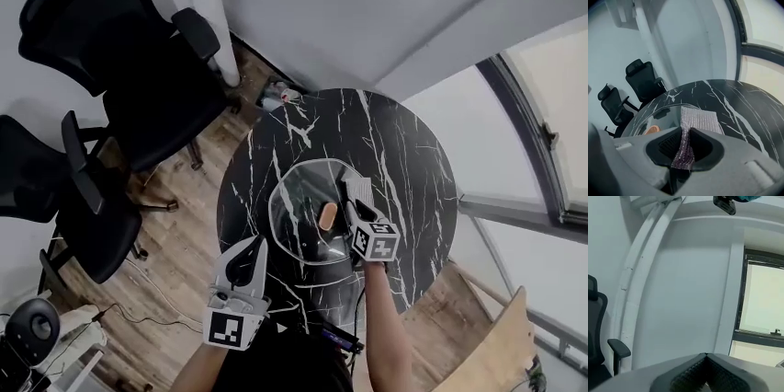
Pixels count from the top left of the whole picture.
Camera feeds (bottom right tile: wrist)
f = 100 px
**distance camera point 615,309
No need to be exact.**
27 inches

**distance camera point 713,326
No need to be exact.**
24 inches

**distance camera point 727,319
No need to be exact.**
22 inches

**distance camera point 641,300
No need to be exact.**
36 inches

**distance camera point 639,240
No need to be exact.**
30 inches

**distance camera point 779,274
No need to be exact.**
29 inches

